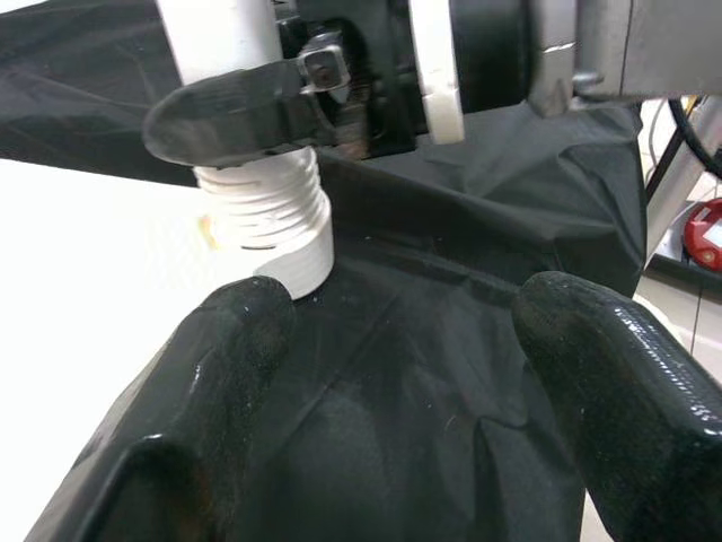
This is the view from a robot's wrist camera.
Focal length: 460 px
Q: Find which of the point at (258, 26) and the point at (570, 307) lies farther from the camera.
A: the point at (258, 26)
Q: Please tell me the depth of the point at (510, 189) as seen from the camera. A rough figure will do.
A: 26 cm
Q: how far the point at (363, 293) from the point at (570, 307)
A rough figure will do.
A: 14 cm
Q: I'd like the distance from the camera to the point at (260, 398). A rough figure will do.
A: 8 cm
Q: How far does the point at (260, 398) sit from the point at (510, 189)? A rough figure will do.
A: 22 cm
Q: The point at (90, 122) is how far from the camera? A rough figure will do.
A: 27 cm
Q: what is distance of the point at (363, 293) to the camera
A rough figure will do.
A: 22 cm
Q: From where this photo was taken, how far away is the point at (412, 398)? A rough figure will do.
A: 18 cm
